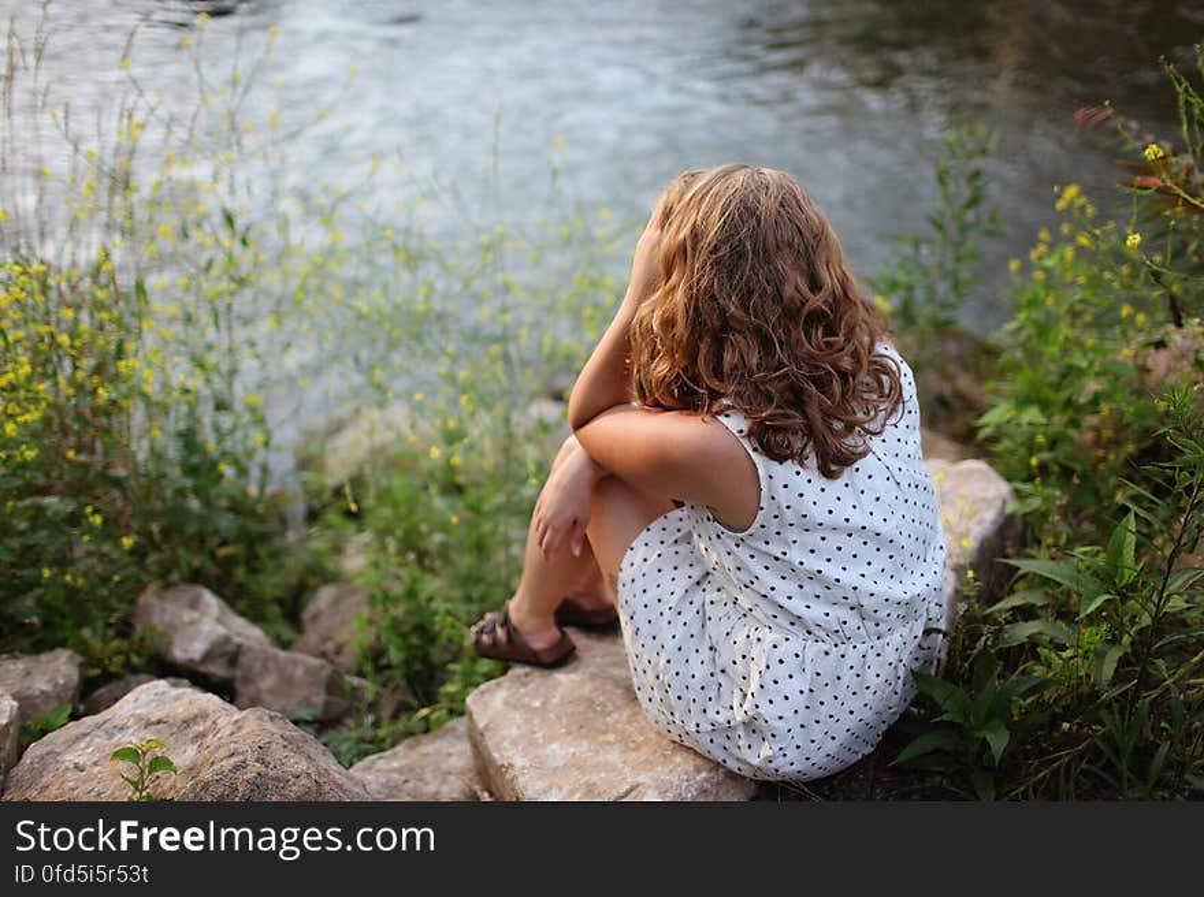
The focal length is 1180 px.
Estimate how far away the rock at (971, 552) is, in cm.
263.9
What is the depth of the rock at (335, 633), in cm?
317.0
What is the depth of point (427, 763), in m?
2.479
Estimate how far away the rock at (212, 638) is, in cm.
275.8
